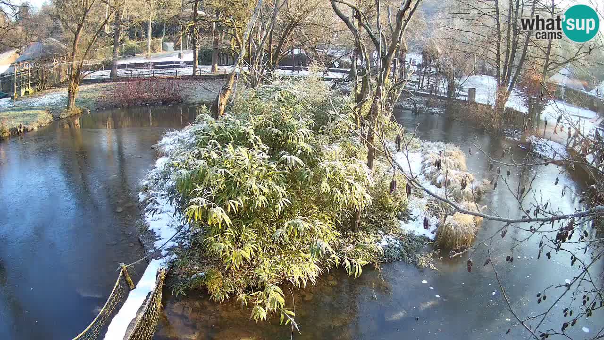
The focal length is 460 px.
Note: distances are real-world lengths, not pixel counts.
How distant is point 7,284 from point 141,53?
82.7 feet

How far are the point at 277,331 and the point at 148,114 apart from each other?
609 inches

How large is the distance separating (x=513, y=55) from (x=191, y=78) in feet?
50.6

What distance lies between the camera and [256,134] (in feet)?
22.6

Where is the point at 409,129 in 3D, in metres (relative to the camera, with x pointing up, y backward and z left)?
(1.49, -17.17, -3.99)

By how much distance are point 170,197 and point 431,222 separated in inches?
203

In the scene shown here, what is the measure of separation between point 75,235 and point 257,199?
4739mm

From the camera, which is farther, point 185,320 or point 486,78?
point 486,78

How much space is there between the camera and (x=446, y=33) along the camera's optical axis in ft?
79.2

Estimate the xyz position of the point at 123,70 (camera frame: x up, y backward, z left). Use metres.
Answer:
(5.53, -25.80, 9.94)

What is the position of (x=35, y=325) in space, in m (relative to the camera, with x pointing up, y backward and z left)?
(-2.12, -6.33, 3.64)

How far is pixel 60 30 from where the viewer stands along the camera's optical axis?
27.5 meters

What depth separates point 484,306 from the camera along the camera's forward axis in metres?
6.91

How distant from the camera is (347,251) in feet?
26.0

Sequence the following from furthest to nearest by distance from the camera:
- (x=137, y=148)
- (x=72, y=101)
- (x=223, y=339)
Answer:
(x=72, y=101) > (x=137, y=148) > (x=223, y=339)

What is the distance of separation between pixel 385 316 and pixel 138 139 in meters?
11.6

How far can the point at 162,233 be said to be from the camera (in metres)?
8.70

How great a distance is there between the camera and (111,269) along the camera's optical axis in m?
7.66

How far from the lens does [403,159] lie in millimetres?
12703

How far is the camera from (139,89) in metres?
21.5

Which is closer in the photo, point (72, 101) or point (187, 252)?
point (187, 252)

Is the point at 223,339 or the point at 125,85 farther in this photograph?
the point at 125,85

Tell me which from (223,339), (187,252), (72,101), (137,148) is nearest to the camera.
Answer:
(223,339)
